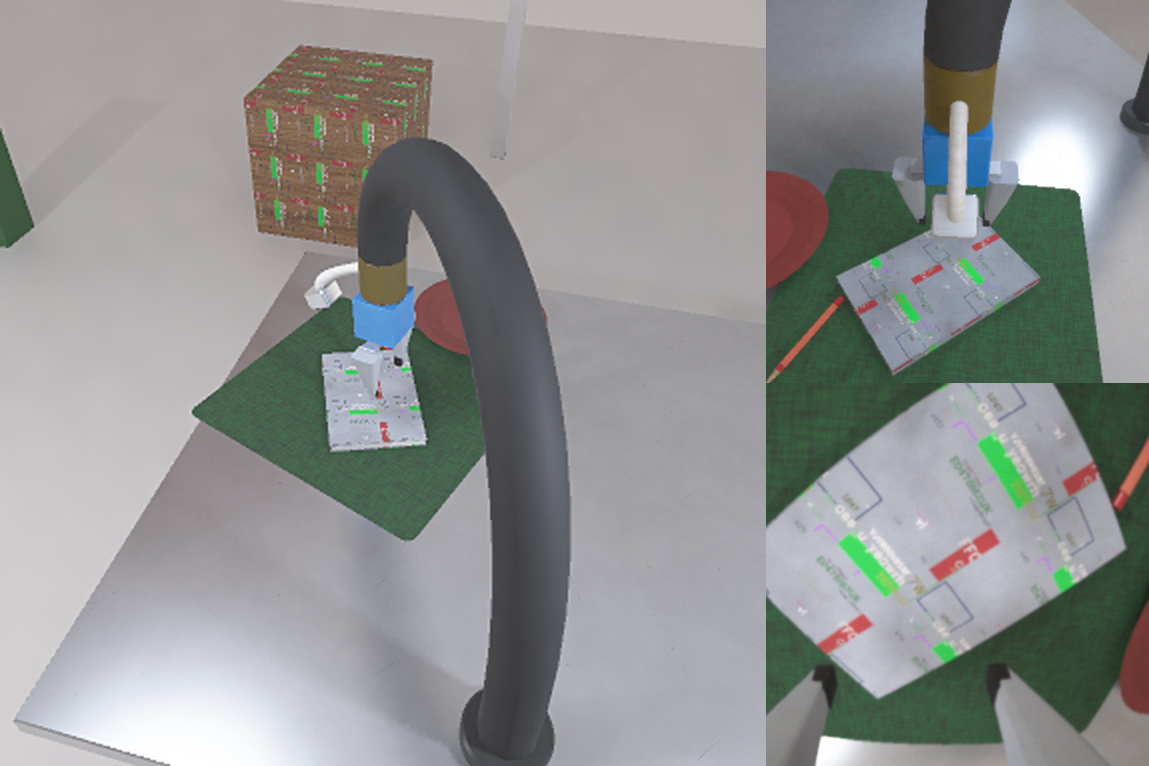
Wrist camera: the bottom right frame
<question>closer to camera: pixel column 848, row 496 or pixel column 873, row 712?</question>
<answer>pixel column 848, row 496</answer>
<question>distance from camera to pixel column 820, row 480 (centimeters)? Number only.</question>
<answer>13.7</answer>
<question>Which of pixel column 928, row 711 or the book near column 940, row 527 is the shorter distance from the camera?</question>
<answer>book near column 940, row 527</answer>
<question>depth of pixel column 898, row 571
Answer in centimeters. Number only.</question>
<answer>16.4</answer>
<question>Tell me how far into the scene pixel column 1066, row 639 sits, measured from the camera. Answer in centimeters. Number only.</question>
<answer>21.8</answer>
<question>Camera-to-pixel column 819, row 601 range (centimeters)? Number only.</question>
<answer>16.3</answer>
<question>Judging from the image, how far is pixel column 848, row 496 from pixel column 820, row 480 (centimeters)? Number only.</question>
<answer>1.6</answer>
